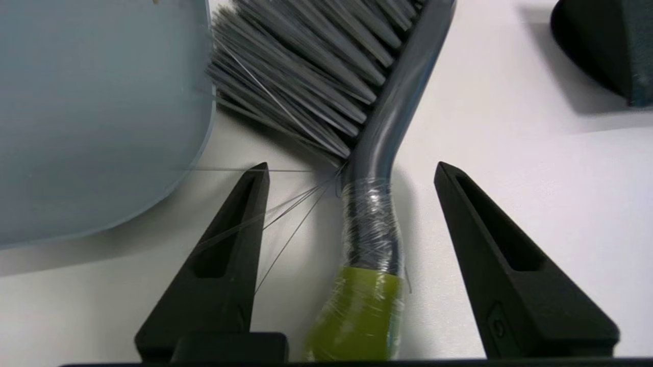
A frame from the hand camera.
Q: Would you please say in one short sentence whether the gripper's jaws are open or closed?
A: The gripper's jaws are open.
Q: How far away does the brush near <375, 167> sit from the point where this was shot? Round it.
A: 11 cm
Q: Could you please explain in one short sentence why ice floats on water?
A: Ice floats because it is less dense than liquid water.
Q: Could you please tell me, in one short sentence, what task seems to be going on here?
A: The gripper seems to be about to pick up a brush by its handle.
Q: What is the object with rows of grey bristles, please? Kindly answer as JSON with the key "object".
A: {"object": "brush"}
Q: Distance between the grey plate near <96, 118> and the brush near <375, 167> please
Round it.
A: 11 cm
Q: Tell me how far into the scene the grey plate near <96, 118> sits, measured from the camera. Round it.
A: 12 cm
